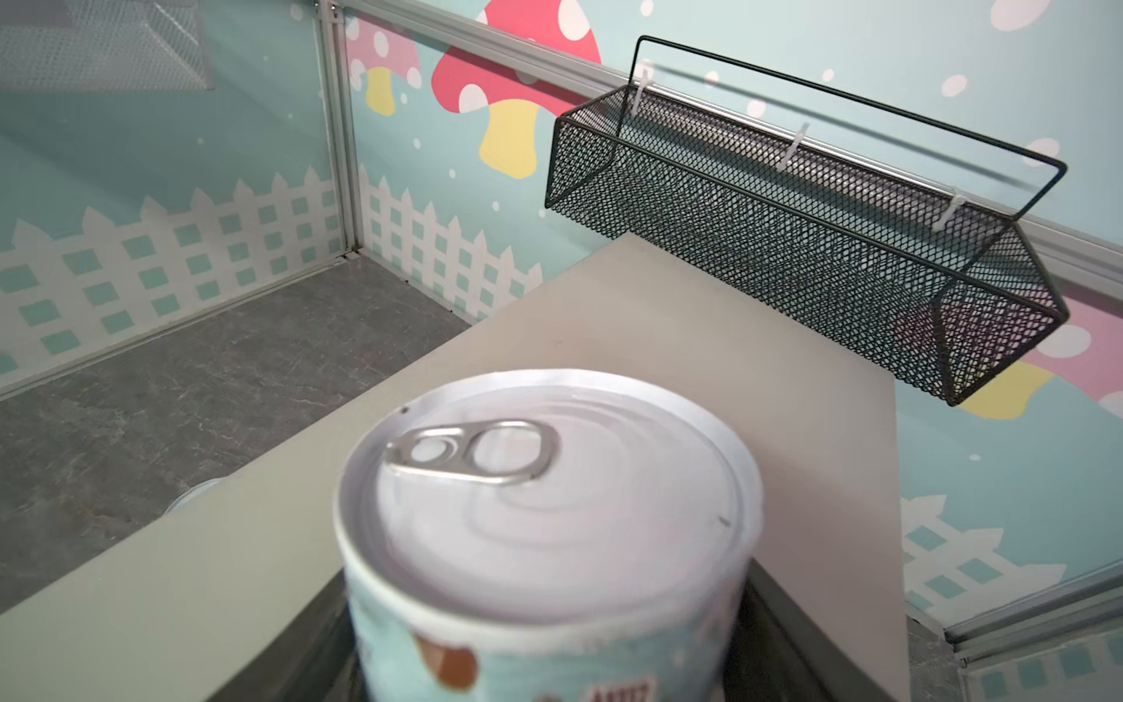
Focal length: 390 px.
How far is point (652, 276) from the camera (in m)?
0.283
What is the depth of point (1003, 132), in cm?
33.4
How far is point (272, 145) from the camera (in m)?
0.663
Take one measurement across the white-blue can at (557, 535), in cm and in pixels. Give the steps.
True span ≈ 6.7 cm
Edges: (337, 535), (758, 535)
Span in pixels = 758 - 337 = 421 px
